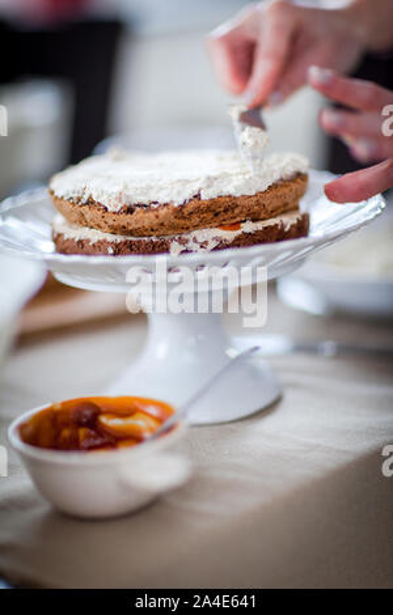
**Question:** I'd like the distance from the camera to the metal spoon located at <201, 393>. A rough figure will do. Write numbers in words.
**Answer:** Sixty-eight centimetres

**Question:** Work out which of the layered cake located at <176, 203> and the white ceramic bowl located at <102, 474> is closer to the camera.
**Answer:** The white ceramic bowl

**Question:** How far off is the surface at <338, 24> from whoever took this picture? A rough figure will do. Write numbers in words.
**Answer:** One hundred eleven centimetres

